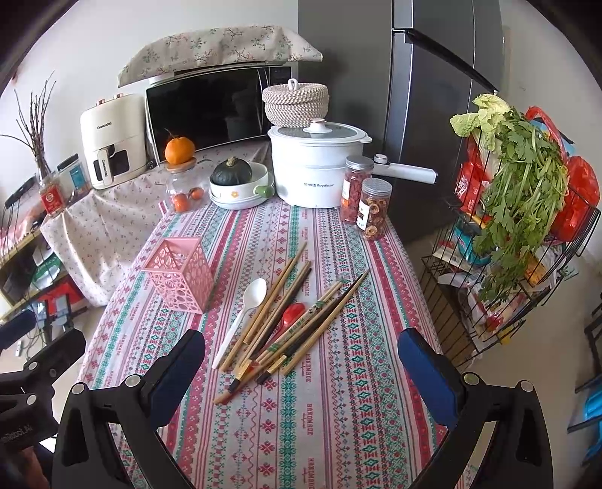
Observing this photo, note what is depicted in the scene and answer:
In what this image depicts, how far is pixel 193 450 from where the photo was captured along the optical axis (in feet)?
0.610

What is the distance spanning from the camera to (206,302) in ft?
1.150

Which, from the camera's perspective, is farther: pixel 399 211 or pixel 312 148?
pixel 399 211

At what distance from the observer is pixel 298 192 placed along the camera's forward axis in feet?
1.662

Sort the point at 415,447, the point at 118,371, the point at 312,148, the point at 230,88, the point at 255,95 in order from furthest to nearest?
the point at 255,95, the point at 230,88, the point at 312,148, the point at 118,371, the point at 415,447

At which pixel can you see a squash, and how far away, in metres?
(231, 172), 0.498 metres

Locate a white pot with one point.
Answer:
[316,169]

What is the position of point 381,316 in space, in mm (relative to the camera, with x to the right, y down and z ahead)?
(121, 79, 335)

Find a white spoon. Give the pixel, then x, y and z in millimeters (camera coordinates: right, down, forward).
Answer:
(254, 294), at (-76, 47, 358)

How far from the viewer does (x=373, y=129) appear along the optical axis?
0.603 m

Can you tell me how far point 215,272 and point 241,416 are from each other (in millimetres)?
258

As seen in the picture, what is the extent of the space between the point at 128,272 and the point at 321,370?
0.434 meters

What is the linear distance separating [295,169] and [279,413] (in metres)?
0.448

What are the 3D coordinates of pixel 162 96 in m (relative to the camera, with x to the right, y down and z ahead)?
(-0.379, -0.455, 0.417)

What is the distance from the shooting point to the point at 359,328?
1.058 ft

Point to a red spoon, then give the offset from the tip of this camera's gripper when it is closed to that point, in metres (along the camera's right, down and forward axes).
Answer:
(292, 314), offset (-0.016, 0.036, 0.204)

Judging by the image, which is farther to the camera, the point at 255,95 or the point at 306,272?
the point at 255,95

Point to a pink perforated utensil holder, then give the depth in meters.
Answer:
(181, 275), 0.275 meters

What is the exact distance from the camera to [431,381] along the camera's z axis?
72mm

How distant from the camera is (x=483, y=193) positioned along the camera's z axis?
327 mm

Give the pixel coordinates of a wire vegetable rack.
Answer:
(544, 280)

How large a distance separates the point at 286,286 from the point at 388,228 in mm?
276

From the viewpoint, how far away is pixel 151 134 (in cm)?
48.3
